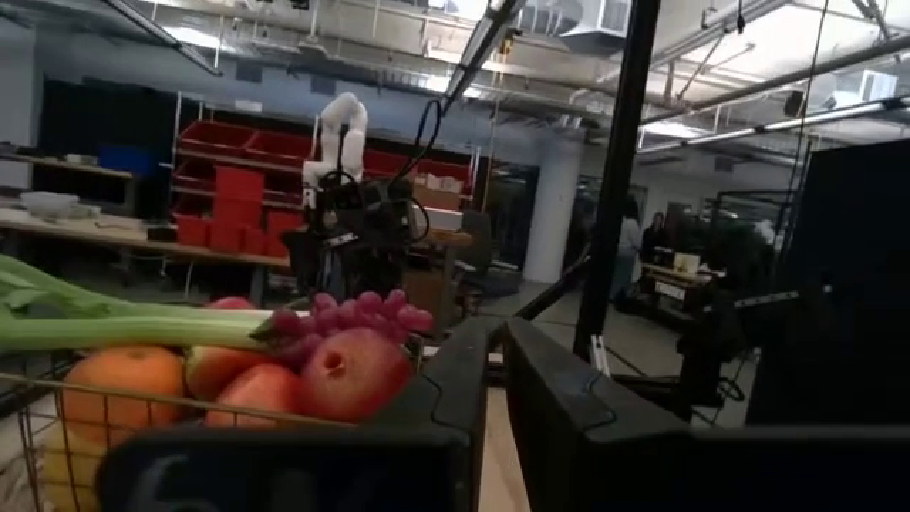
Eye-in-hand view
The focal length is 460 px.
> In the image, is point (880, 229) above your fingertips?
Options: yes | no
yes
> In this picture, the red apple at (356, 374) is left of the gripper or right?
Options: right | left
left
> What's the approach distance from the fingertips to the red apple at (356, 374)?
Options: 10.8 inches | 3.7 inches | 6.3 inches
6.3 inches
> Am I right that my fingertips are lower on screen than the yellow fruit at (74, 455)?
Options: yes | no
no
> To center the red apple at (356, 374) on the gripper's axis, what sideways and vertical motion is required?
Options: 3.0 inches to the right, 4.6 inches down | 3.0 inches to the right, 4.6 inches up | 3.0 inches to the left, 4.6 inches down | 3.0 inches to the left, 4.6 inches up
3.0 inches to the left, 4.6 inches down
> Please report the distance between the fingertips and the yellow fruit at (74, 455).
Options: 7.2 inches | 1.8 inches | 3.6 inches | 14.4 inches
14.4 inches
